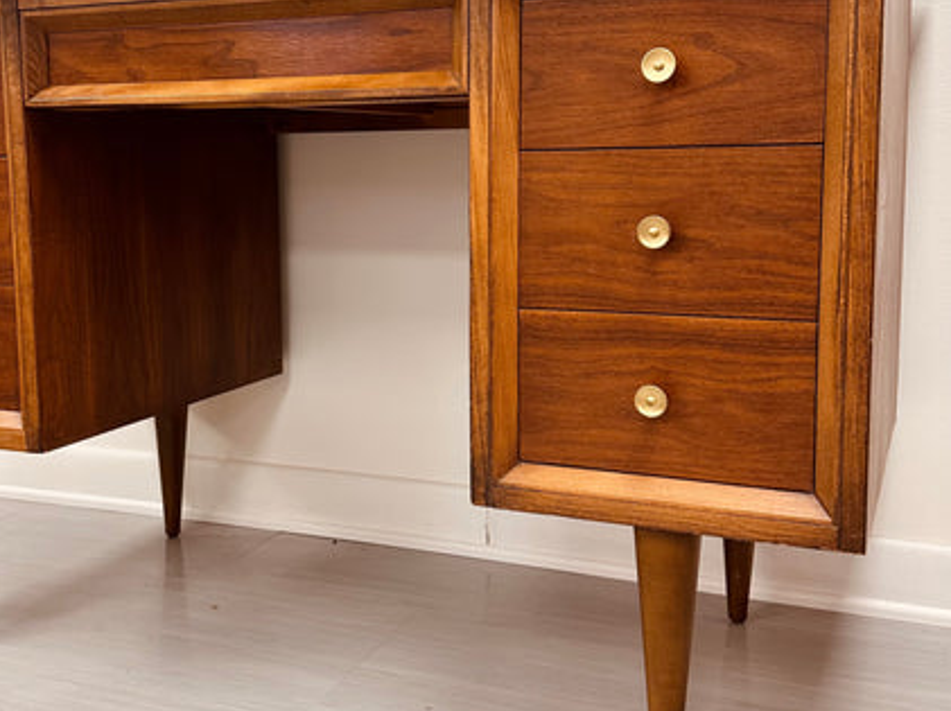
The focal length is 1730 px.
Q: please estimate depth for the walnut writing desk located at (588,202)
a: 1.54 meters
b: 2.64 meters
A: a
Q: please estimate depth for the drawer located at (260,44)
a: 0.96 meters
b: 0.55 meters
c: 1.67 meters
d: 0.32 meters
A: c
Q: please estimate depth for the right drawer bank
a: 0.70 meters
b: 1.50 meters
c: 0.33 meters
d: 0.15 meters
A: b
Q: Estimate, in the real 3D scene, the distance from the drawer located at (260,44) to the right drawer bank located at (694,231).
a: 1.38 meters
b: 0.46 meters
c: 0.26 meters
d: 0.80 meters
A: b
